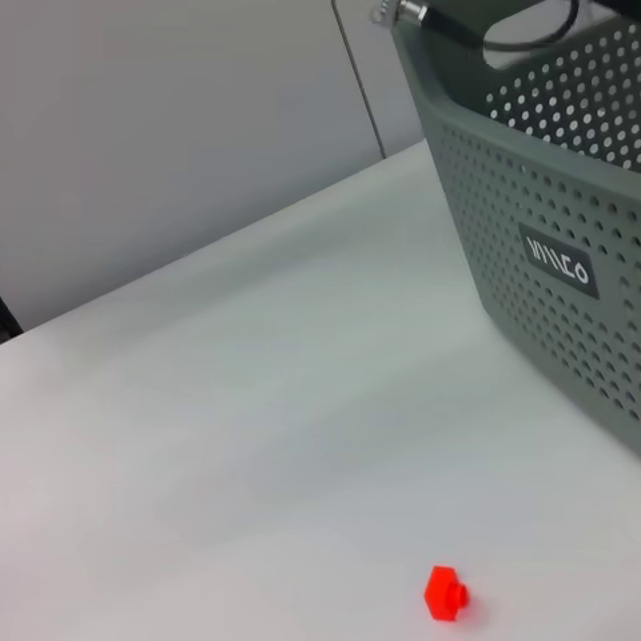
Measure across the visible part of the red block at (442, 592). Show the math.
Actual size ≈ 1.9 cm
Edge pixels: (426, 587), (468, 602)
Size in pixels = √((468 - 426)² + (602 - 587)²) = 45 px
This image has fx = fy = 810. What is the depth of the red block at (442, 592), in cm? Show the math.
Distance from the camera = focal length × actual size / size in pixels = 810 × 1.9 / 45 = 34.2 cm
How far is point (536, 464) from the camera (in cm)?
38.9
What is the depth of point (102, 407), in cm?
57.8
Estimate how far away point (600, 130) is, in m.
0.519
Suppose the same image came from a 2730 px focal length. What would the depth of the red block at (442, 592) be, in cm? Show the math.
Distance from the camera = focal length × actual size / size in pixels = 2730 × 1.9 / 45 = 115.3 cm
